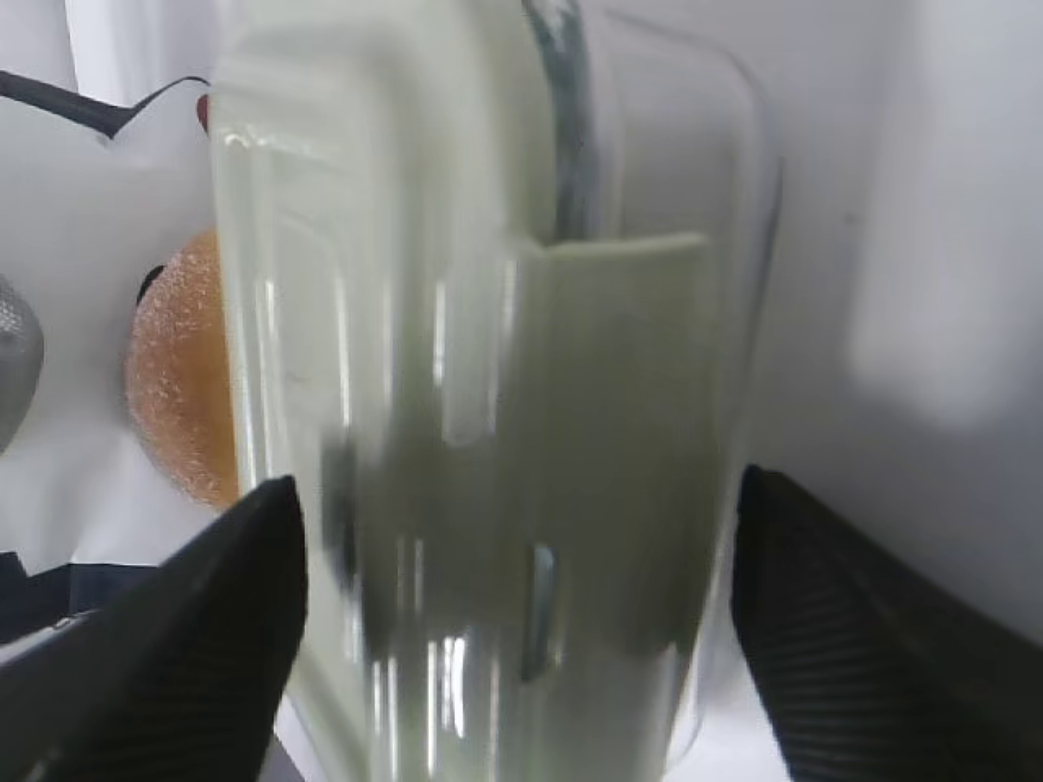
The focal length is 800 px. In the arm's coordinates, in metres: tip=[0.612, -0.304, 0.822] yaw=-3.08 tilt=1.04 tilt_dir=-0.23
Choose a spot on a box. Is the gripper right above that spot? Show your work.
Box: at (488, 406)
Spot straight below the gripper: (517, 529)
Error right in the picture: about 0.029 m (as if seen from straight overhead; perspective puts the point's pixel left of the landing spot)
Error up in the picture: about 0.027 m
Picture right, in the arm's axes = (cos(yaw), sin(yaw)) = (cos(-3.08), sin(-3.08)) = (-0.998, -0.062)
Picture up, in the arm's axes = (-sin(yaw), cos(yaw)) = (0.062, -0.998)
Move = error right * picture right + error up * picture up = 0.029 * (-0.998, -0.062) + 0.027 * (0.062, -0.998) = (-0.027, -0.029) m
Goal = tip + move = (0.612, -0.304) + (-0.027, -0.029) = (0.585, -0.333) m
Distance to move = sqrt((-0.027)^2 + (-0.029)^2) = 0.040 m
Lined up (within 0.02 m)? 0.040 >= 0.02, so no
